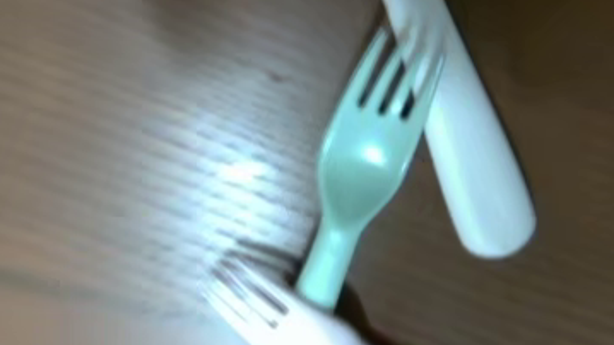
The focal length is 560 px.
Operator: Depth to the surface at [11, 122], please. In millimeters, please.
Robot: 163
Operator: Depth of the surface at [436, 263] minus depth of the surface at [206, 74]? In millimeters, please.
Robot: 26
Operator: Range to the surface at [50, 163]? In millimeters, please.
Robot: 168
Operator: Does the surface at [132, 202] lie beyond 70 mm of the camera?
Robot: yes
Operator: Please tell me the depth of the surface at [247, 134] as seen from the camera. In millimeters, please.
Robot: 165
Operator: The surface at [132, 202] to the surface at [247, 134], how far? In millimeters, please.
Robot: 44
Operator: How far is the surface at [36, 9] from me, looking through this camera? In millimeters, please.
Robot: 149
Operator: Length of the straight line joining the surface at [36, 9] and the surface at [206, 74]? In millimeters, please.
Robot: 50
